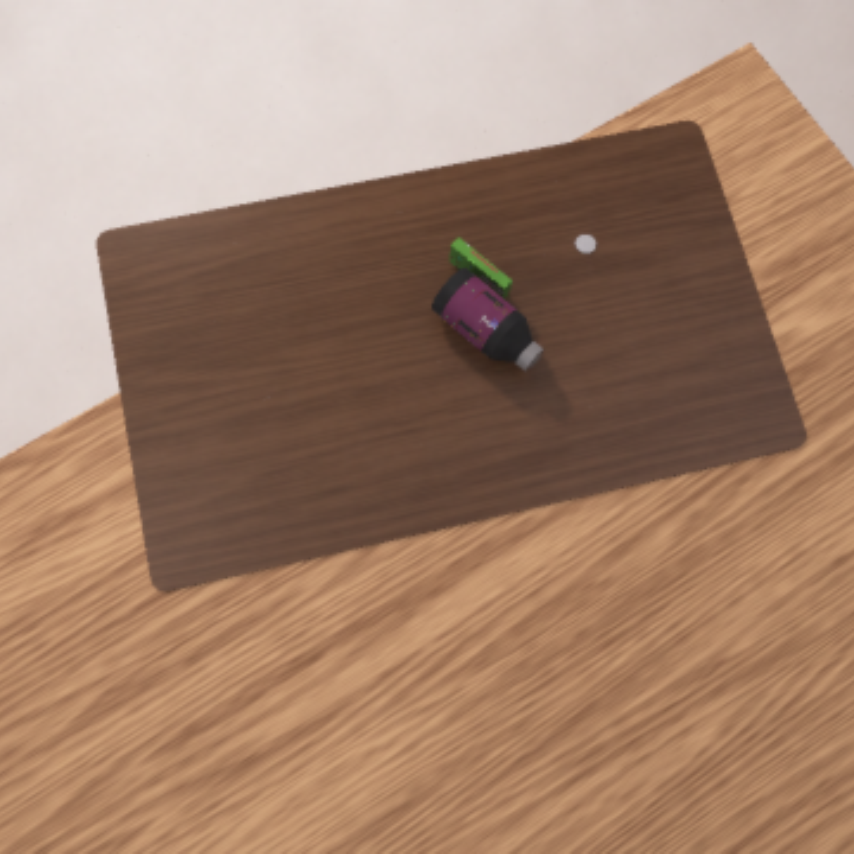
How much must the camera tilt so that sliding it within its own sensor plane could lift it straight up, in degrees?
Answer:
about 72°
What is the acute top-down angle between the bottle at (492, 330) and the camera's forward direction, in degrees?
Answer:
about 51°
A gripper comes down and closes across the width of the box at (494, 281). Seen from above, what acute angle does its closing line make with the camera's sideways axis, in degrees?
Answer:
about 51°
